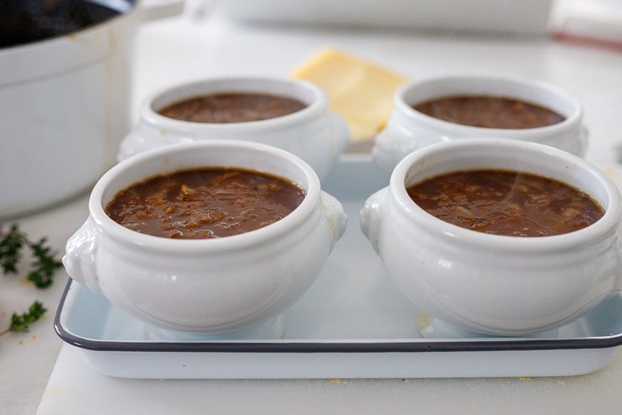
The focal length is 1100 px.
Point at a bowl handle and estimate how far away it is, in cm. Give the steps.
Pixel: (83, 256)
Edges: (85, 285), (86, 219)
Span in pixels = √((86 − 85)² + (285 − 219)²) = 66 px
Real span ≈ 3.6 cm
Depth = focal length × real span / span in pixels = 1100 × 3.6 / 66 = 60.0 cm
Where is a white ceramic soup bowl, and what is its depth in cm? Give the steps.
Pixel: (206, 265)
Edges: (63, 262), (343, 229)
Span in pixels = √((343 − 63)² + (262 − 229)²) = 282 px
Real span ≈ 15.2 cm
Depth = focal length × real span / span in pixels = 1100 × 15.2 / 282 = 59.3 cm
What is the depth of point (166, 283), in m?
0.579
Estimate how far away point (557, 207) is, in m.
0.648
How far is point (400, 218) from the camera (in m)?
0.614
